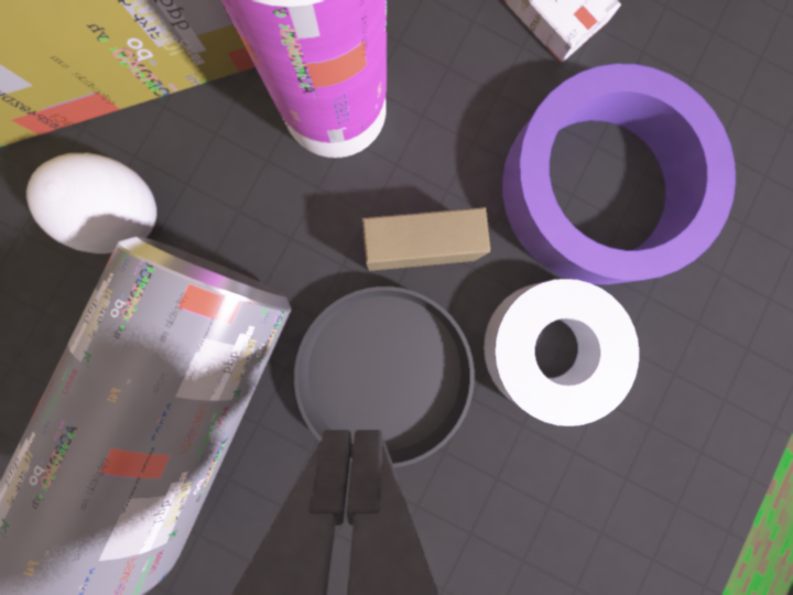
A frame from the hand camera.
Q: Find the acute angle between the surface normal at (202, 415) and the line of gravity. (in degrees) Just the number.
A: 53
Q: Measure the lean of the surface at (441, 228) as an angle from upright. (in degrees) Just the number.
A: 90
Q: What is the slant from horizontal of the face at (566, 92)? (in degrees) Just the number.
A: 0
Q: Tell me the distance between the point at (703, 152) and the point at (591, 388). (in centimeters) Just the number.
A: 12
